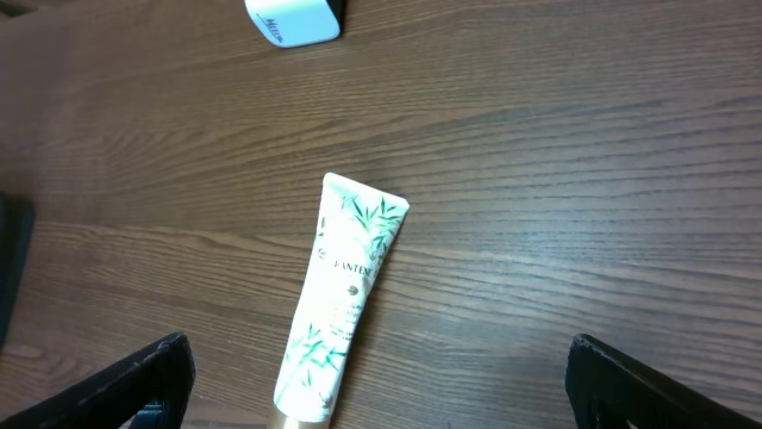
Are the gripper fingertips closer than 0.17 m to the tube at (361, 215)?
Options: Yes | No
No

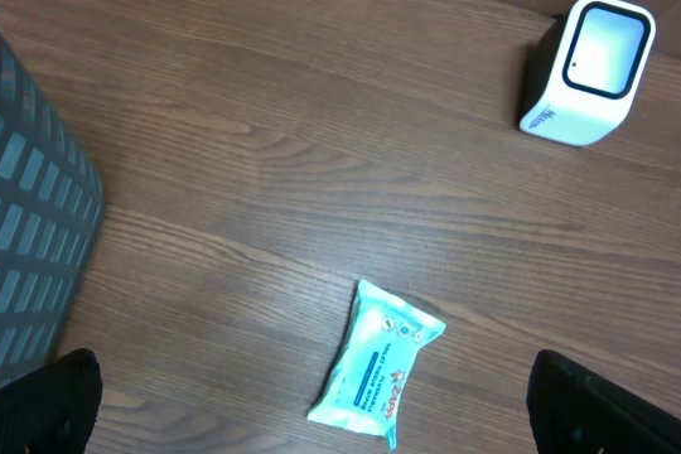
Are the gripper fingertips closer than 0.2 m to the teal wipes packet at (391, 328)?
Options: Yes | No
No

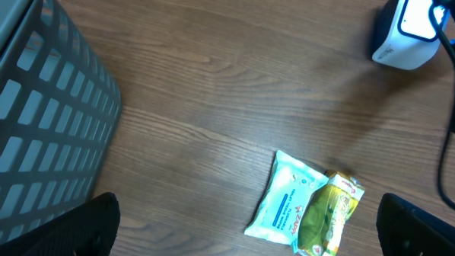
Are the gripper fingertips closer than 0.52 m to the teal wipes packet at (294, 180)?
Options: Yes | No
Yes

